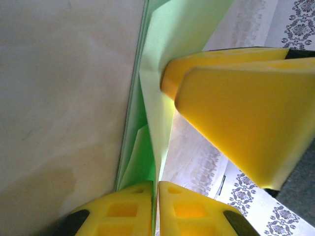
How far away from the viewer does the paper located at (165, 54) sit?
3.2 in
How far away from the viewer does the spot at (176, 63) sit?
3.3 in
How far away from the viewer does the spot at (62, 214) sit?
2.4 in
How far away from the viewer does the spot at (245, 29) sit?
9.0 in
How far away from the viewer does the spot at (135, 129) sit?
3.2 in
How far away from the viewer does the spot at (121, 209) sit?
2.8 in
